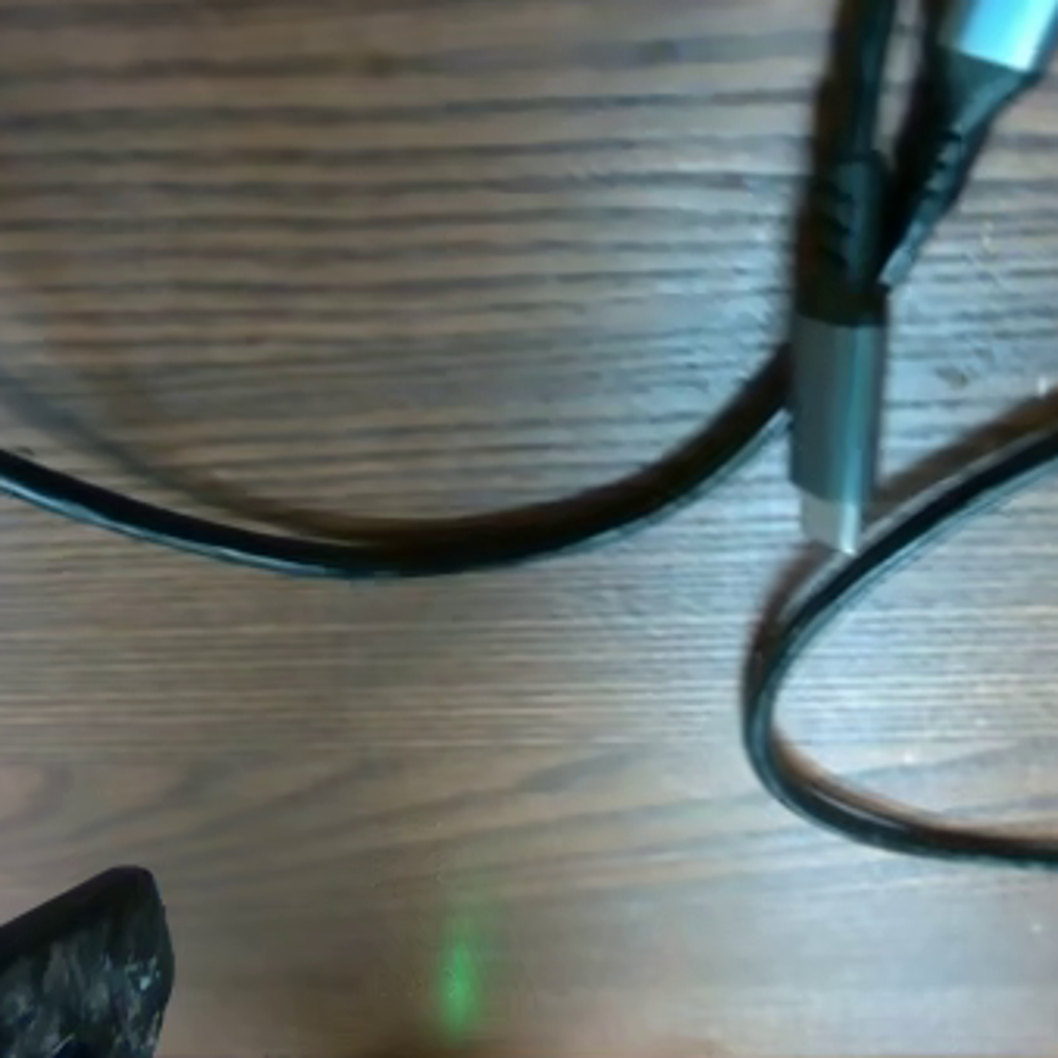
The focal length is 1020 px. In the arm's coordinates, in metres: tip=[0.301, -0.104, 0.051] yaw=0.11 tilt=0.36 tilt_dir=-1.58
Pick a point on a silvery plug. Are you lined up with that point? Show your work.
Silvery plug: at (831, 422)
Spot straight below the gripper: (680, 506)
Offset right in the image ≈ 0.016 m
Offset up in the image ≈ 0.023 m
Image right, in the arm's axes = (cos(yaw), sin(yaw)) = (cos(0.11), sin(0.11)) = (0.994, 0.110)
Image up, in the arm's axes = (-sin(yaw), cos(yaw)) = (-0.110, 0.994)
Move = offset right · image right + offset up · image up = 0.016 · (0.994, 0.110) + 0.023 · (-0.110, 0.994) = (0.013, 0.025) m
New position = tip + move = (0.301, -0.104) + (0.013, 0.025) = (0.314, -0.079) m
Distance to move = √(0.013² + 0.025²) = 0.028 m
Lined up (within 0.02 m)? 0.028 ≥ 0.02, so no
